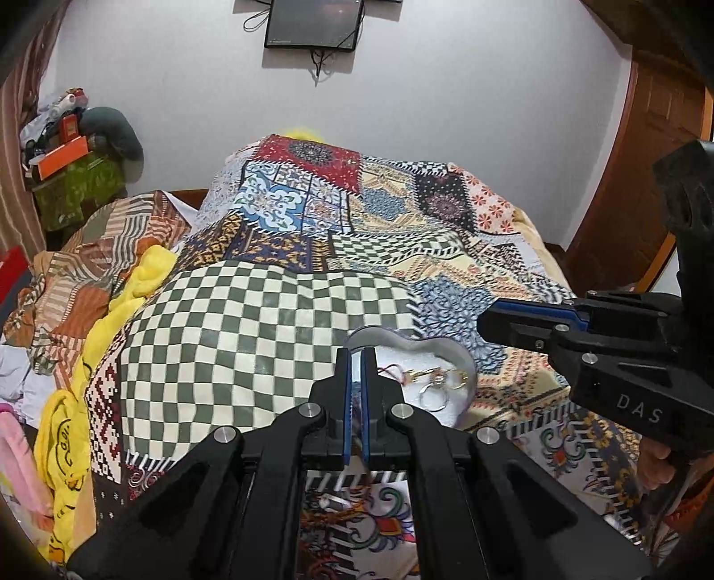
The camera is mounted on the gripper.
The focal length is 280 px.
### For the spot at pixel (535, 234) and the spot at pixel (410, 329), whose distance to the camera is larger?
spot at pixel (535, 234)

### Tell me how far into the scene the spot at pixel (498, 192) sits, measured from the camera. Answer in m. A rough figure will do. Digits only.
1.49

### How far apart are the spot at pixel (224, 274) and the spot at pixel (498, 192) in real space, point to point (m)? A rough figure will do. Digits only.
1.72

